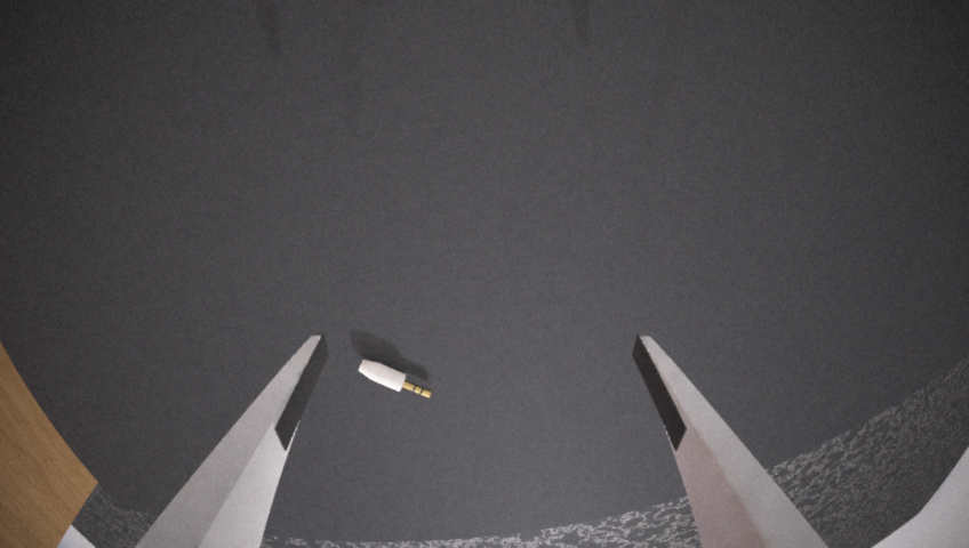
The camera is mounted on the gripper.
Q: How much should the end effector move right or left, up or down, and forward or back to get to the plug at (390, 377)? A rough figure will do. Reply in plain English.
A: The plug at (390, 377) is 4 cm left, 4 cm down and 3 cm forward.
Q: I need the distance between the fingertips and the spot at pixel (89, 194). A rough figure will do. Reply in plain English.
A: approx 21 cm
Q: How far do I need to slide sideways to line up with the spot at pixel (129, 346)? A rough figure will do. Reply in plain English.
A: 21 cm left or so.
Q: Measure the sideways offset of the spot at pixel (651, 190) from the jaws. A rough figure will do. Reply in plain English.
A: 6 cm right or so.
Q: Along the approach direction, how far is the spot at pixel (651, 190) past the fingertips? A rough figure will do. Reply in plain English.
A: 4 cm in the pointing direction.
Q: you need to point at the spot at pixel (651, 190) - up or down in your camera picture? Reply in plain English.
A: Looks like up.
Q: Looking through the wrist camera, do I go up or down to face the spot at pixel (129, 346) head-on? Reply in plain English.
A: Move down in the image.
